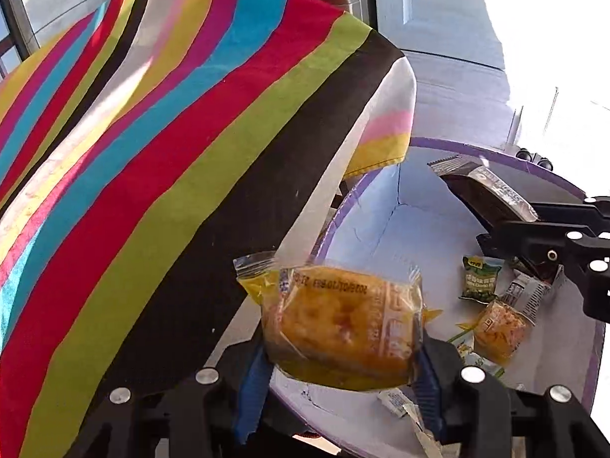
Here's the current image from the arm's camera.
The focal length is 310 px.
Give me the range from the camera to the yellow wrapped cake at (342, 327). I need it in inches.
3.6 in
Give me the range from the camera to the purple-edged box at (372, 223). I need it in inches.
13.9 in
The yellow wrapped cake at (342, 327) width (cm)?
5.1 cm
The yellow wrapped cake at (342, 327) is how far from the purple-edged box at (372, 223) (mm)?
268 mm
